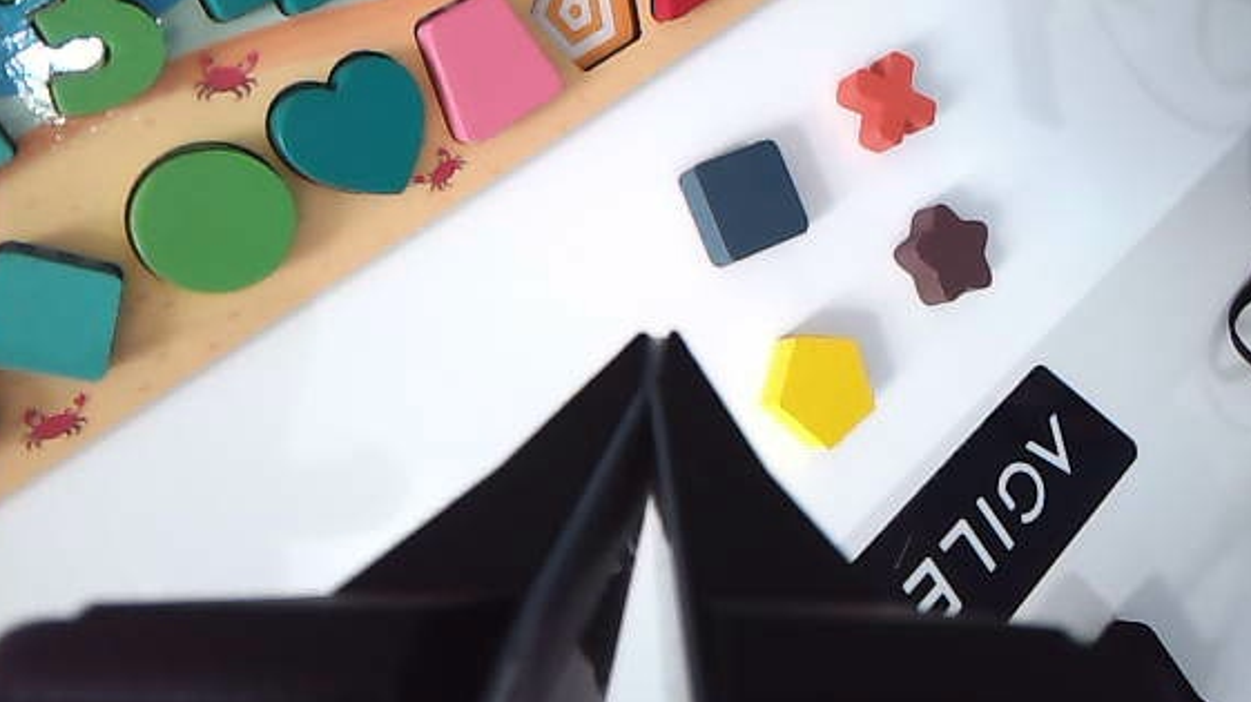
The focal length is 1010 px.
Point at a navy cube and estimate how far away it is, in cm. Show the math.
Location: (743, 197)
Edge pixels: (725, 155), (763, 248)
Size in pixels = sqrt((763 - 725)**2 + (248 - 155)**2) = 100 px
True size ~ 3.1 cm
Depth = focal length * true size / size in pixels = 1010 * 3.1 / 100 = 31.3 cm
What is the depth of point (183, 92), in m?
0.234
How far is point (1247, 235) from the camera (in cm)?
50.9
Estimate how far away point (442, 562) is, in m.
0.071
